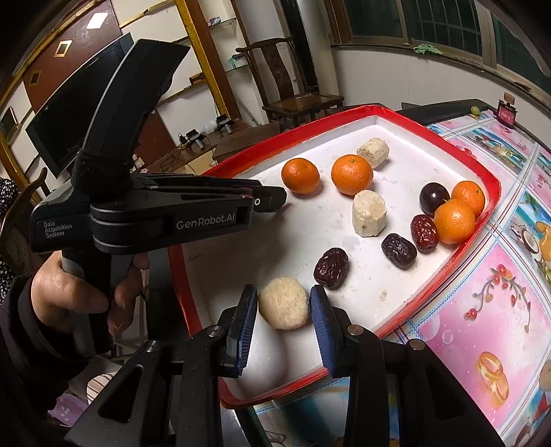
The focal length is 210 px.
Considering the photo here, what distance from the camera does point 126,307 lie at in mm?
105

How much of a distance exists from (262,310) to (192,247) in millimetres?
107

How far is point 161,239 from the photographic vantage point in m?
0.077

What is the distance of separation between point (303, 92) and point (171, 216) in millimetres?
1792

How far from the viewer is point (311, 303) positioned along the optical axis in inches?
4.56

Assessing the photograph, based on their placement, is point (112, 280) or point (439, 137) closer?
point (112, 280)

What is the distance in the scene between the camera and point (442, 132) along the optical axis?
0.786ft

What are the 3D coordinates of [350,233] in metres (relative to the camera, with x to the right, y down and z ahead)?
(0.053, -0.002, 0.159)

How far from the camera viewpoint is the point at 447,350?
9.2 centimetres

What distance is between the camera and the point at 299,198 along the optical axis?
19.4 cm

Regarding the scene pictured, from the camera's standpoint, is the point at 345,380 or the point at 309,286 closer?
the point at 345,380

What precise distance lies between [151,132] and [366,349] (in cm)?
207.6

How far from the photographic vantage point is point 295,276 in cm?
14.9

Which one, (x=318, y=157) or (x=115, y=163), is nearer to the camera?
(x=115, y=163)

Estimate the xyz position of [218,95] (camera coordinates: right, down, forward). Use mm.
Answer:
(-545, -1222, 1475)

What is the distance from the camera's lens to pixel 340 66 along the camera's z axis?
56.16 inches

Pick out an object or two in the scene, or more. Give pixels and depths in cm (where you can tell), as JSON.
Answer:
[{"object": "pink pictured cloth", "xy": [489, 309]}, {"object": "tray floor", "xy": [365, 282], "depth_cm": 13.4}, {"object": "date", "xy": [331, 267], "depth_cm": 13.0}]

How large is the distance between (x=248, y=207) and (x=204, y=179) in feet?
0.254
